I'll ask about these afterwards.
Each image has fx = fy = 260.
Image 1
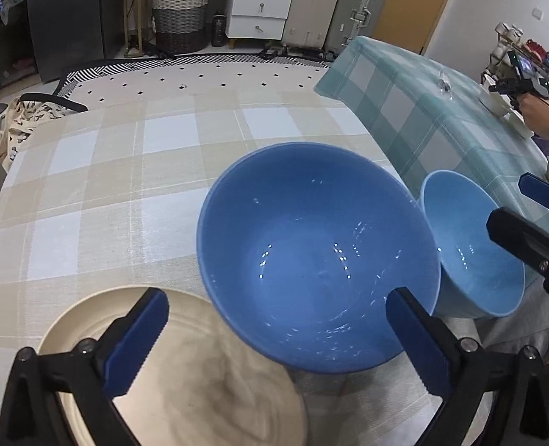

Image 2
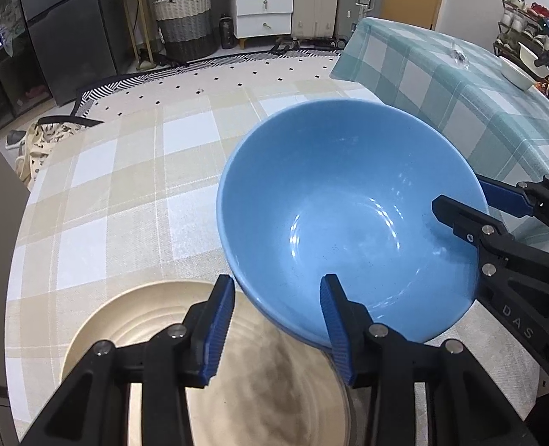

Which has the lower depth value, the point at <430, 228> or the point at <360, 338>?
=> The point at <360, 338>
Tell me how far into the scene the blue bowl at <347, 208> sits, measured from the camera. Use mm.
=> Around 199 mm
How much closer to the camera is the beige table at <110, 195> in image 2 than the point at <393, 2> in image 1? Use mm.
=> 1227 mm
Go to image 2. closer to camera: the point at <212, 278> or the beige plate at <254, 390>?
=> The beige plate at <254, 390>
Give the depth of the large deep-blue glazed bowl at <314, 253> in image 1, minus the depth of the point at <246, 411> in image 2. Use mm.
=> 80 mm
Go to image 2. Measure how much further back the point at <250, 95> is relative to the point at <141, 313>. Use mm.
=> Around 200 mm
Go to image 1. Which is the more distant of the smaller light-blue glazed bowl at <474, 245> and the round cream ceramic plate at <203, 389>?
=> The smaller light-blue glazed bowl
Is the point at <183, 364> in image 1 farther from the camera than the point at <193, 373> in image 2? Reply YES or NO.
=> YES
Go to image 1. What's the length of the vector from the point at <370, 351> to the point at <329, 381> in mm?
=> Around 81 mm
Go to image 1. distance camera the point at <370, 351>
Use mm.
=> Around 133 mm
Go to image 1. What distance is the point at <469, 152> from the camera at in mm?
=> Around 314 mm
